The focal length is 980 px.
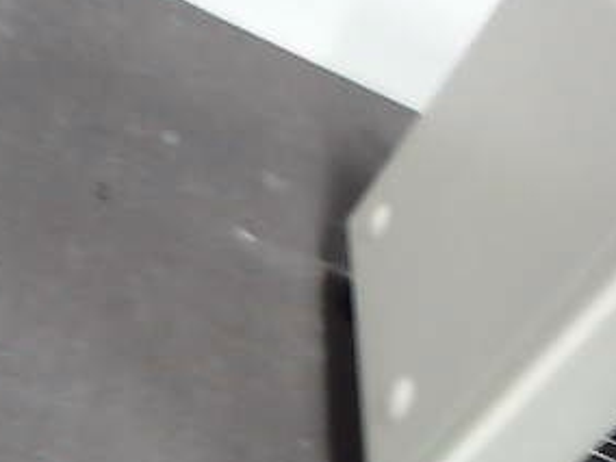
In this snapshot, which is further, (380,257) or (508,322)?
(380,257)

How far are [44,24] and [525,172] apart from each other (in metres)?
0.352

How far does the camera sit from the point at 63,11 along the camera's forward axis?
623 mm

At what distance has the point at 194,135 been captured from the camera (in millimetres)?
582

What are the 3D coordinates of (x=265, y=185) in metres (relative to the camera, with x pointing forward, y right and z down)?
(0.578, -0.025, -0.026)

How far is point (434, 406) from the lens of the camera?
342 millimetres

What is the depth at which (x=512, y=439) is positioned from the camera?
320 mm

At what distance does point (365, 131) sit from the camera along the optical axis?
709 mm

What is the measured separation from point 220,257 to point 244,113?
0.165m

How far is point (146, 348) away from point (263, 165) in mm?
209

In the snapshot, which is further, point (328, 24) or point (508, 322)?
point (328, 24)

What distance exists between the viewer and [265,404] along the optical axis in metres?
0.422

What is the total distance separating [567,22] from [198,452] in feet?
0.691

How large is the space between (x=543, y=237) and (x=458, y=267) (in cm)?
5.2

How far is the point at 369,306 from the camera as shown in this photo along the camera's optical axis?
1.440 feet

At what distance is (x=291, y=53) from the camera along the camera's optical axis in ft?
2.489

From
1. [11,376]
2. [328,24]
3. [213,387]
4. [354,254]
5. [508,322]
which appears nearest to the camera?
[508,322]

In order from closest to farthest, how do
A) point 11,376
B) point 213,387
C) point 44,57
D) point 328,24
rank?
point 11,376 < point 213,387 < point 44,57 < point 328,24

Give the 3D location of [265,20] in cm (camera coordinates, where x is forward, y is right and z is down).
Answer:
(74.7, -3.2, -15.5)

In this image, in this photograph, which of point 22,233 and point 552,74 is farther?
point 22,233

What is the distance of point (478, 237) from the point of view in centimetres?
36.8

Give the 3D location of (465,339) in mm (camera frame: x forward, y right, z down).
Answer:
(344, 54, 38)

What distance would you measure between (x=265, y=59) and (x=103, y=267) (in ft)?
1.067
